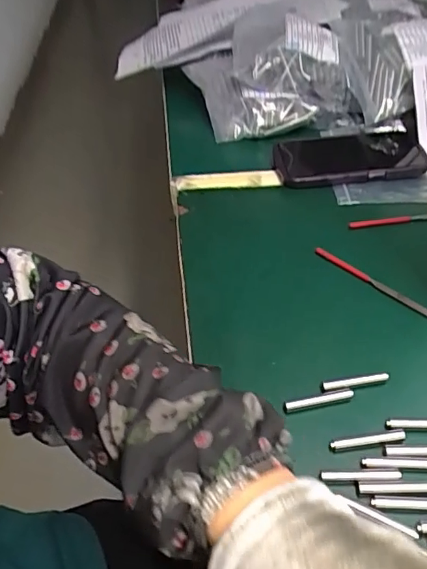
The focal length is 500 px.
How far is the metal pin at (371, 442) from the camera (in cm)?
31.8
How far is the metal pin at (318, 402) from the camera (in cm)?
34.1
